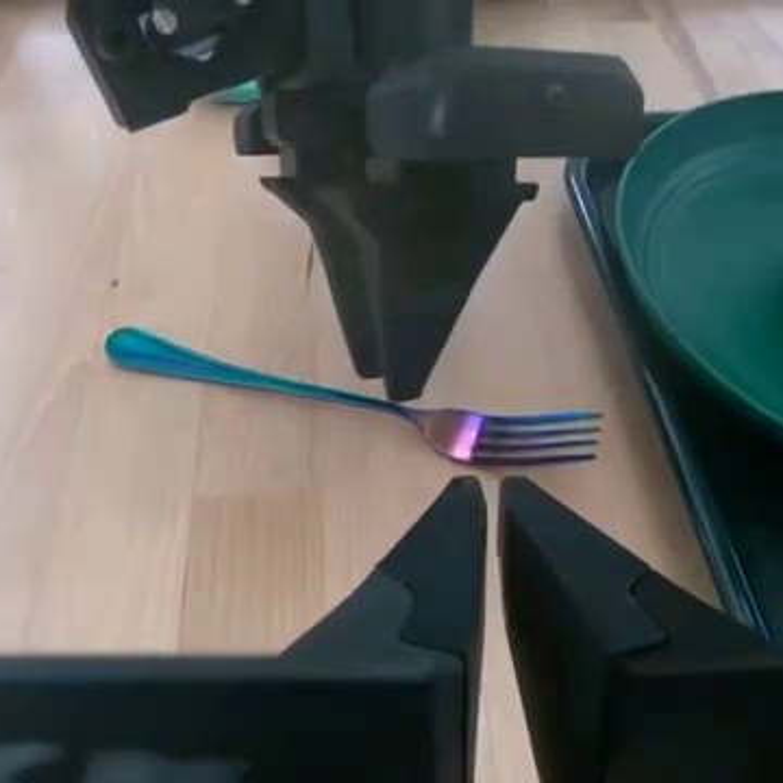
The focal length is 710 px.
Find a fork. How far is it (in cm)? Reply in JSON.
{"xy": [549, 438], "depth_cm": 27.0}
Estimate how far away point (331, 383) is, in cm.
28.3
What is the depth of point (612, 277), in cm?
29.6
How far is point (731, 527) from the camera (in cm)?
24.7
